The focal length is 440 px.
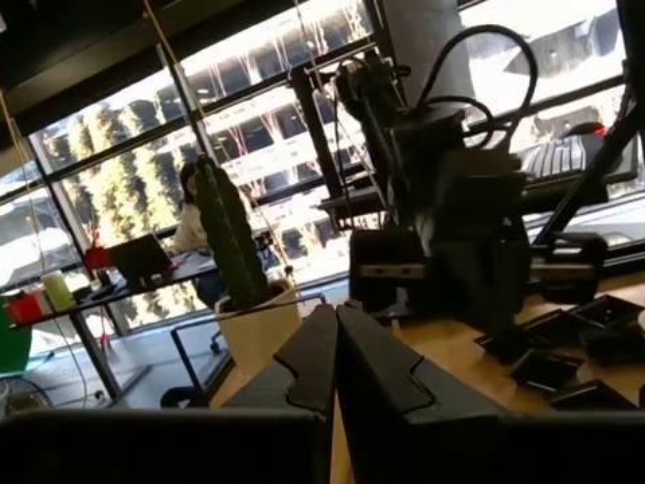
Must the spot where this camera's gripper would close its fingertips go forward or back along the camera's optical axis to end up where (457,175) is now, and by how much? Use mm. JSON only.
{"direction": "forward", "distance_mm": 235}

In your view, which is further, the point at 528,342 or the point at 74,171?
the point at 74,171

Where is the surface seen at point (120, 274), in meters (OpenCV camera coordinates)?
(-1.218, 0.198, 2.540)

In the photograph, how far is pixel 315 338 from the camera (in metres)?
0.081

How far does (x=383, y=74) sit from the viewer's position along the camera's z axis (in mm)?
596

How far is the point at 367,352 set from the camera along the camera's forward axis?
76mm

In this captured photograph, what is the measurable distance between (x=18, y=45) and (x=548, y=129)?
377.3 centimetres

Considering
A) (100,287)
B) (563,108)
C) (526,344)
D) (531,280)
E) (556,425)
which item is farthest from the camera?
(563,108)

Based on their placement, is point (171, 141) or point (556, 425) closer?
point (556, 425)

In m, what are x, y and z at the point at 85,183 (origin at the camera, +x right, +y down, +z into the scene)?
(-1.962, -0.482, 3.471)

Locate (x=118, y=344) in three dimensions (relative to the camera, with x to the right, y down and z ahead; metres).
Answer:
(-1.834, 0.926, 3.787)

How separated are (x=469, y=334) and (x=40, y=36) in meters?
3.583

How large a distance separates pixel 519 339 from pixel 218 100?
307.2 cm

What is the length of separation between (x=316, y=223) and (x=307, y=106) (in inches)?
81.21

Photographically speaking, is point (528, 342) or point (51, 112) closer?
point (528, 342)

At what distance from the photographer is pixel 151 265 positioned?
2.274 metres

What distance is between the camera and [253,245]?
2.187 ft

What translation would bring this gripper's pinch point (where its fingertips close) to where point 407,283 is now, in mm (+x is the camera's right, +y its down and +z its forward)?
(66, 14, 253)

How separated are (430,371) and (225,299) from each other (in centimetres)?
65.0

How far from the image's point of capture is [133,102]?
326.9 cm

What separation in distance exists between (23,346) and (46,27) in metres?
2.401

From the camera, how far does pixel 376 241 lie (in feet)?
1.175

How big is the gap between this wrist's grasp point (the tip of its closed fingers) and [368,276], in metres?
0.249

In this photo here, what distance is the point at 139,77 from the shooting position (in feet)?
10.350

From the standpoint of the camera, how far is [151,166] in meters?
3.389

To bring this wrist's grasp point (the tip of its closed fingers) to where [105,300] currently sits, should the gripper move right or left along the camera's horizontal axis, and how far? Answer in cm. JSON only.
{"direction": "left", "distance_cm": 112.7}

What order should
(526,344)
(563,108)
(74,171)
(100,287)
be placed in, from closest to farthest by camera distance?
1. (526,344)
2. (100,287)
3. (563,108)
4. (74,171)
